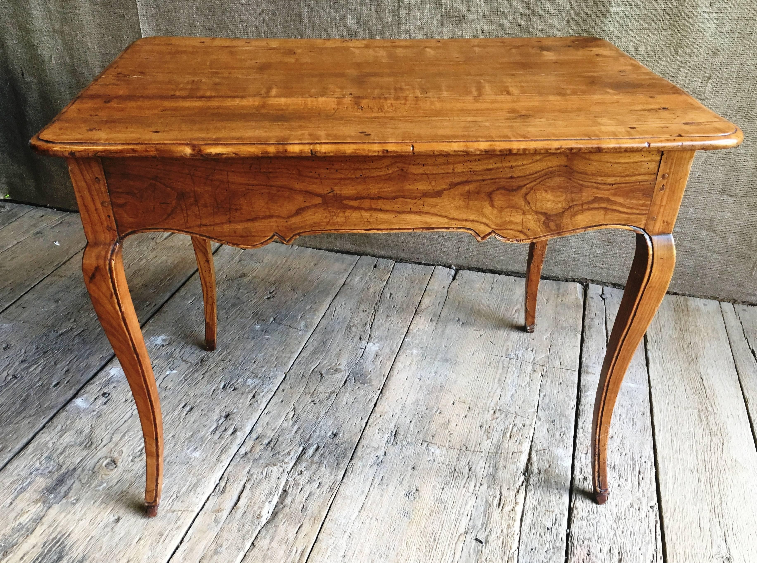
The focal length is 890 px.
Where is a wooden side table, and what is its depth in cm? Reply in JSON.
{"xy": [375, 164], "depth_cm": 132.6}
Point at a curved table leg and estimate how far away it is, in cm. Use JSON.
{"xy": [127, 351], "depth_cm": 145.4}
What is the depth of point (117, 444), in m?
1.747
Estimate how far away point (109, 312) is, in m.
1.407
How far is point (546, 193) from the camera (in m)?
1.348
